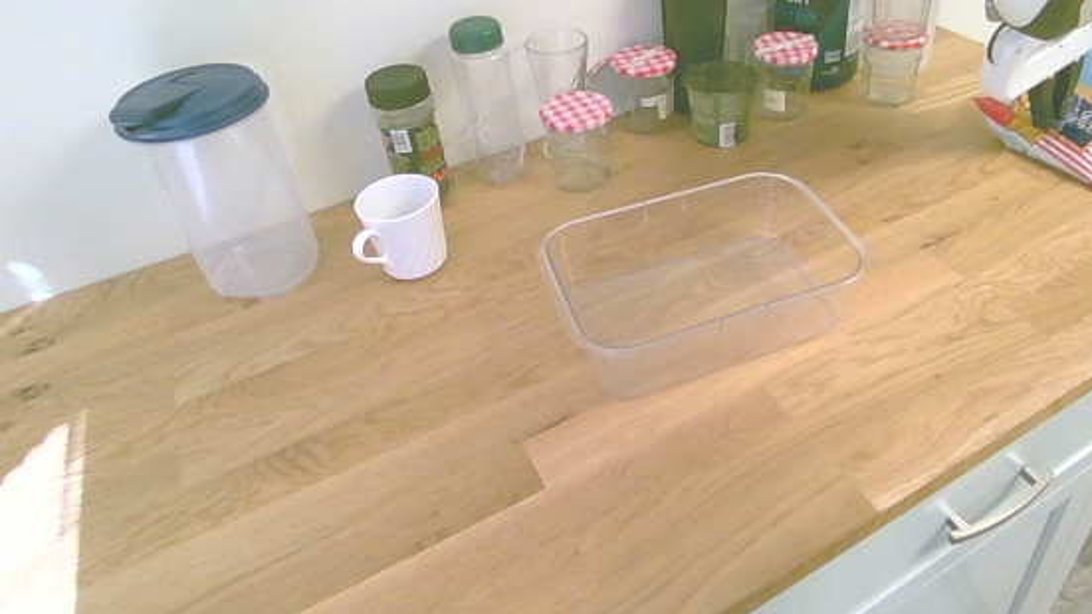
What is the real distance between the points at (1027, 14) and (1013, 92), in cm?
18.1
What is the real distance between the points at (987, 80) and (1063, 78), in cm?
12.9
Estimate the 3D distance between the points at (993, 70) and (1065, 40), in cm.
8.0
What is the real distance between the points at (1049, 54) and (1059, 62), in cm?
2.4
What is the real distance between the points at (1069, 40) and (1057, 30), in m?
0.194
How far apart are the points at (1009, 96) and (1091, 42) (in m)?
0.109
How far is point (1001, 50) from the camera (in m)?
0.781
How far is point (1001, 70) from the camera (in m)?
0.789
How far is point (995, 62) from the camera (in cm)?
79.2
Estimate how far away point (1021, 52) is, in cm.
77.8
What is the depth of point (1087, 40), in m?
0.819
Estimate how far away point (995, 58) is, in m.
0.788
